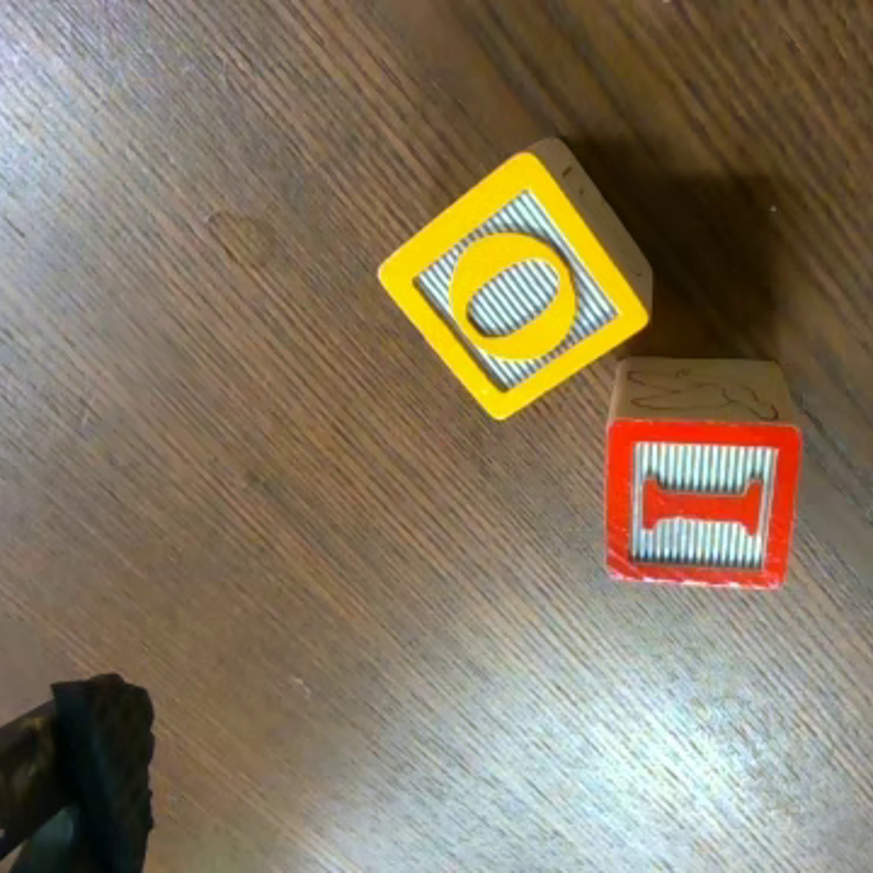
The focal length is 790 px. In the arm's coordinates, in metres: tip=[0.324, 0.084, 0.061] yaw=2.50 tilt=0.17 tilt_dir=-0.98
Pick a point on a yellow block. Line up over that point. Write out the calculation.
Yellow block: at (554, 231)
Spot straight below the gripper: (587, 469)
Error right in the picture: about -0.004 m
Error up in the picture: about 0.052 m
Picture right, in the arm's axes = (cos(yaw), sin(yaw)) = (cos(2.50), sin(2.50)) = (-0.801, 0.598)
Picture up, in the arm's axes = (-sin(yaw), cos(yaw)) = (-0.598, -0.801)
Move = error right * picture right + error up * picture up = -0.004 * (-0.801, 0.598) + 0.052 * (-0.598, -0.801) = (-0.028, -0.044) m
New position = tip + move = (0.324, 0.084) + (-0.028, -0.044) = (0.296, 0.040) m
Distance to move = sqrt((-0.028)^2 + (-0.044)^2) = 0.052 m
Lined up before moving (within 0.02 m)? 0.052 >= 0.02, so no
